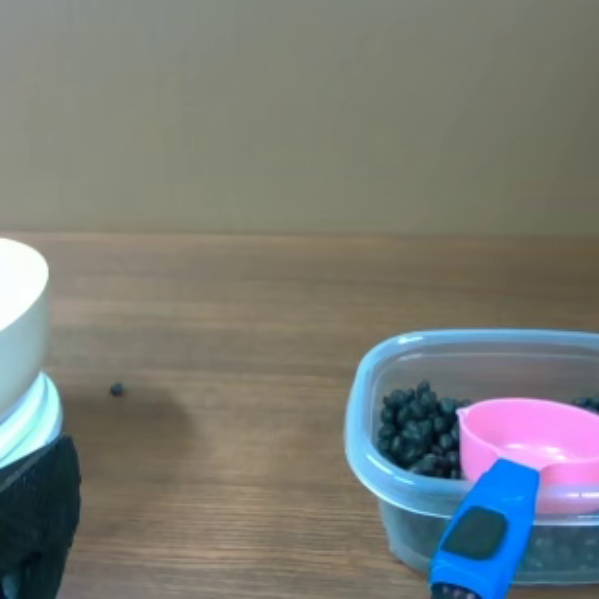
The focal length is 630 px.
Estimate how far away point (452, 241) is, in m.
0.63
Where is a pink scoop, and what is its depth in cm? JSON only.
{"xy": [549, 435], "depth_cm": 30.4}
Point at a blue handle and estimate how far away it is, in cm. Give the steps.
Pixel: (483, 541)
Edge pixels: (452, 518), (523, 548)
Size in the image = sqrt((523 - 452)**2 + (548 - 518)**2) = 77 px
Actual size ~ 2.4 cm
Distance = focal length * actual size / size in the image = 630 * 2.4 / 77 = 19.6 cm
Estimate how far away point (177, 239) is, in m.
0.63
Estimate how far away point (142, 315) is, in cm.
49.8
